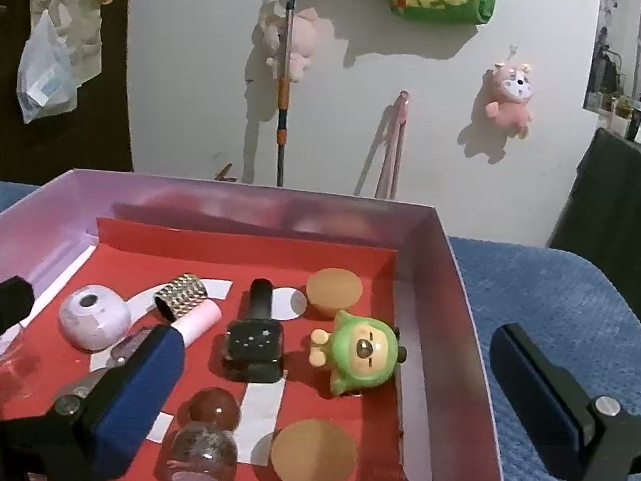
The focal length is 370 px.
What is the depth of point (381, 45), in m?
1.118
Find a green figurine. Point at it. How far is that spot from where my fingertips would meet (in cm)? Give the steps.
Where the fingertips would meet: pixel (339, 322), depth ≈ 12.9 cm
Green figurine: pixel (363, 354), depth ≈ 17.9 cm
Ahead = object depth - fingertip depth = 17.9 - 12.9 = 5.0 cm
Right of the fingertips ≈ 1.3 cm
Down from the fingertips ≈ 3.1 cm
Total distance = sqrt(ahead^2 + right^2 + down^2) = sqrt(5.0^2 + 1.3^2 + 3.1^2) = 6.0 cm
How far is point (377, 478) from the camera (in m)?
0.144
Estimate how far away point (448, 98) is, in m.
1.175
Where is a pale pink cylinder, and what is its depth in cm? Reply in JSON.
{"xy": [202, 318], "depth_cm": 21.5}
